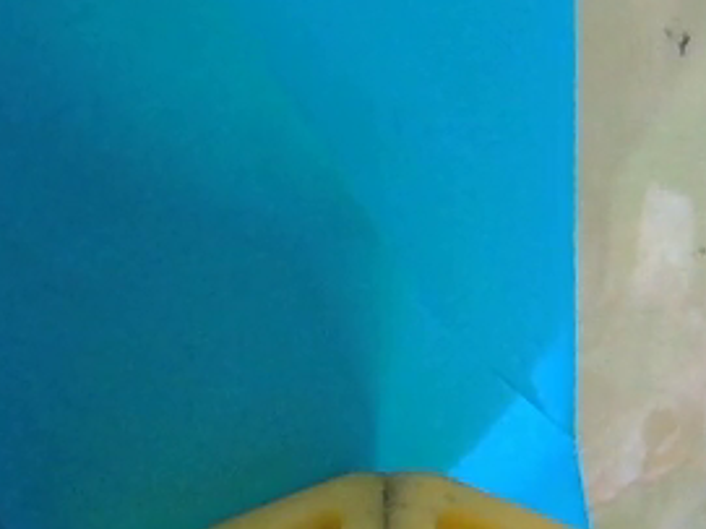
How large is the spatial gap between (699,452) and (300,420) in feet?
0.248

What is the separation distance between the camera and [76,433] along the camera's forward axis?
7.4 centimetres

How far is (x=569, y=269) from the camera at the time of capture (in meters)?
0.109

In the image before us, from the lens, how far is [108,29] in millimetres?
67

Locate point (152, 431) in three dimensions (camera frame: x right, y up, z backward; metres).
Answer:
(-0.015, -0.012, -0.078)

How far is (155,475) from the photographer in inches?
3.12

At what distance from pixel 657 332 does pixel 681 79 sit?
3.1cm

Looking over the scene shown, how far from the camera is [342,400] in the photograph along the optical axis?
9.0cm

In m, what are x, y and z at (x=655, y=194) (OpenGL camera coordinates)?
(0.036, 0.009, -0.122)

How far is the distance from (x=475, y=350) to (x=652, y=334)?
0.120ft

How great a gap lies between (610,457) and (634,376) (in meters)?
0.010

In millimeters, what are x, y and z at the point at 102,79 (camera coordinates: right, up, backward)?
(-17, 12, -68)

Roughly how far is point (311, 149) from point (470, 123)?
1.9cm

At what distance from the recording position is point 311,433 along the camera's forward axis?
88 mm

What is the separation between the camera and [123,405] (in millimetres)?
76

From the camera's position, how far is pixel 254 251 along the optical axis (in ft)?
0.261

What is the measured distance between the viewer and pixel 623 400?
0.126m
